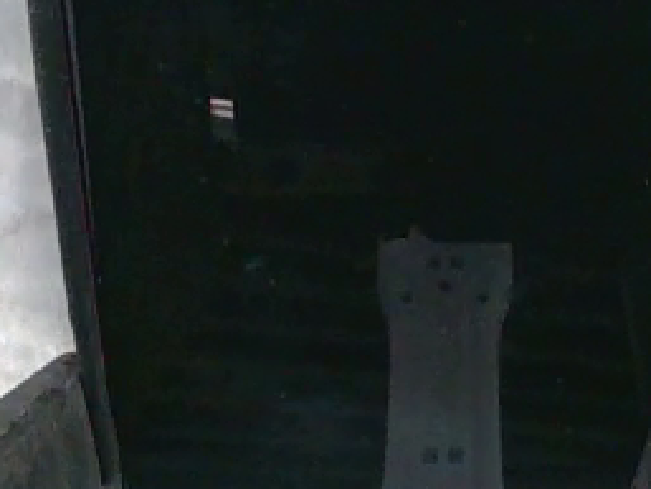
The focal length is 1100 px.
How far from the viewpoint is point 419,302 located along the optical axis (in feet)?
0.410

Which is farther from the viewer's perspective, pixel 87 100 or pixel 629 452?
pixel 629 452

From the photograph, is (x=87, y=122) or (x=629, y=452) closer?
(x=87, y=122)

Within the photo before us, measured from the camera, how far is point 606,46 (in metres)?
0.104

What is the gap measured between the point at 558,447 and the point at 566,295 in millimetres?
25

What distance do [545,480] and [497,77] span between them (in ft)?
0.193

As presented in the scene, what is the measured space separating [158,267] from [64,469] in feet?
0.082

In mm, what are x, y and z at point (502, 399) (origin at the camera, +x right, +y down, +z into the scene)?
(22, 19, 133)

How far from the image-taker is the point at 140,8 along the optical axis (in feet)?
0.351

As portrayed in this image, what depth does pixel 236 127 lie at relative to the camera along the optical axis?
0.375 feet

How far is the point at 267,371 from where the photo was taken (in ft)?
0.438

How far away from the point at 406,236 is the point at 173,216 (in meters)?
0.025

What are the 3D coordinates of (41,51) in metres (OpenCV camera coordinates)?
(-0.027, -0.019, 0.110)

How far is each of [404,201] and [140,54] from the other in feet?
0.101

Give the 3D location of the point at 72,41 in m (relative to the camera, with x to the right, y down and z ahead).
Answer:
(-0.024, -0.019, 0.109)

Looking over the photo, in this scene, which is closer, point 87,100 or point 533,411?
point 87,100

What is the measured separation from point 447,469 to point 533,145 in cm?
4.9

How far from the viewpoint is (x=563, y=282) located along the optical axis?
0.399ft

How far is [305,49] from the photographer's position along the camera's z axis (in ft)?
0.354

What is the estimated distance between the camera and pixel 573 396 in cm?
13.1

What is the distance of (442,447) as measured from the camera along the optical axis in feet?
0.454
